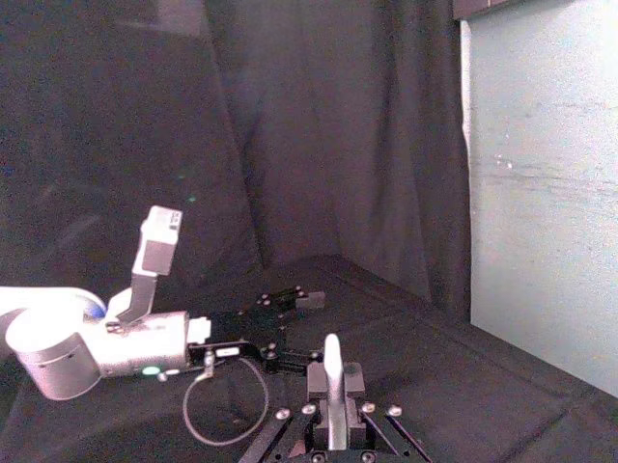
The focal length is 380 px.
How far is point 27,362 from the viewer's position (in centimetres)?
33.2

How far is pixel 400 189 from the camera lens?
0.879 m

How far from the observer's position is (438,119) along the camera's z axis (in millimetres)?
817

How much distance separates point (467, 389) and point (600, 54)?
1.826 ft

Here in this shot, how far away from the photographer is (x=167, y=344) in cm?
36.6

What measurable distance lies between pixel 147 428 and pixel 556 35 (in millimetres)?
851

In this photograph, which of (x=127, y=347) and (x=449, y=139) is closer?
(x=127, y=347)

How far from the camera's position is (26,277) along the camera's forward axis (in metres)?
0.709

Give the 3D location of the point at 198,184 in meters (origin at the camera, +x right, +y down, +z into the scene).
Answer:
(-0.222, -0.096, 0.767)

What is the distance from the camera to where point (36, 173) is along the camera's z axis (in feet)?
2.181

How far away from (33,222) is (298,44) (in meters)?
0.603

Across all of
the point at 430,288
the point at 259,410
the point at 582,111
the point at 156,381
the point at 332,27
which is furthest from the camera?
the point at 430,288

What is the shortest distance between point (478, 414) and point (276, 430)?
1.217 feet

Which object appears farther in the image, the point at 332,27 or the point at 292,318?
the point at 332,27

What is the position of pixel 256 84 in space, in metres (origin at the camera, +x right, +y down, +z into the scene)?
(-0.103, -0.294, 0.754)

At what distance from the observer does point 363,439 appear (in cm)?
12.5

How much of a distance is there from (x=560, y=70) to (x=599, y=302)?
1.362 feet

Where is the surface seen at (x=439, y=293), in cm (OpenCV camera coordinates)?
(32.4, 15.2, 93.6)

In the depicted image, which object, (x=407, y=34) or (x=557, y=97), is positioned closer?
(x=557, y=97)

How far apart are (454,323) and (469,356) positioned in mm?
79

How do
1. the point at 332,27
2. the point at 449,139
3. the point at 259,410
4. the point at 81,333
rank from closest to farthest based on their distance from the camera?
the point at 81,333 < the point at 259,410 < the point at 332,27 < the point at 449,139

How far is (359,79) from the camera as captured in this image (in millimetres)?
797

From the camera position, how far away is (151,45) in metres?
0.671
